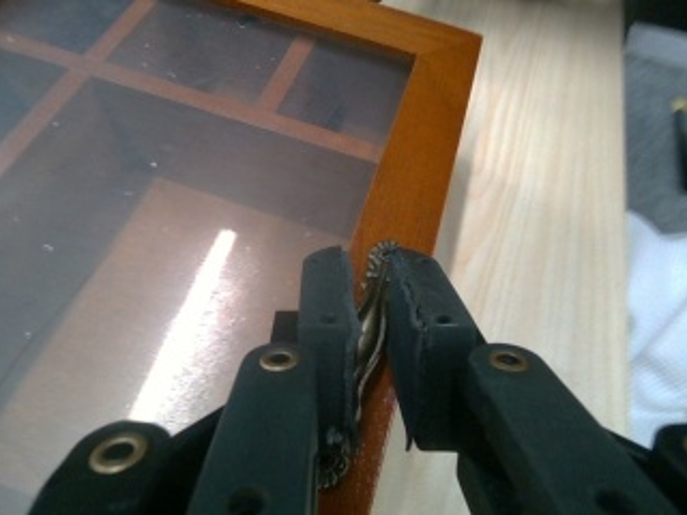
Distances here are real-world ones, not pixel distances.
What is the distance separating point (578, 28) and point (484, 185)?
0.508 feet

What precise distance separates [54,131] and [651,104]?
1624 millimetres

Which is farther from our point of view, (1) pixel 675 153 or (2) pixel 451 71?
(1) pixel 675 153

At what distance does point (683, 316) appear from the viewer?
24.6 centimetres

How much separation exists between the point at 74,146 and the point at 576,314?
20.4 centimetres

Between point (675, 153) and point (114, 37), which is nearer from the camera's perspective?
point (114, 37)

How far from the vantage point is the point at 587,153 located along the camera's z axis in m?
0.24

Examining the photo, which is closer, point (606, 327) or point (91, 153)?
point (91, 153)

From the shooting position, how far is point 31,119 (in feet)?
0.51

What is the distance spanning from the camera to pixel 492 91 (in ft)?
0.85

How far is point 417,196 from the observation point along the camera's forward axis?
13.5 centimetres

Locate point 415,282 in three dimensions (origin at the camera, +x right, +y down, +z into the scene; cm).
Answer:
(1.4, 0.5, 9.0)

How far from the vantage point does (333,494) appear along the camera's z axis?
0.09 meters

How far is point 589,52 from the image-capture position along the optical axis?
0.29 metres

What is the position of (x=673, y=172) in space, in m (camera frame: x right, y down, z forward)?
(0.863, -0.222, 1.255)

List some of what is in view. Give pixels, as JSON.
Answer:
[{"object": "small metal clasp", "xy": [372, 335]}]

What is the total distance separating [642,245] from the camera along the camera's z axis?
0.27m

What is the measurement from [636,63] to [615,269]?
159.2 cm
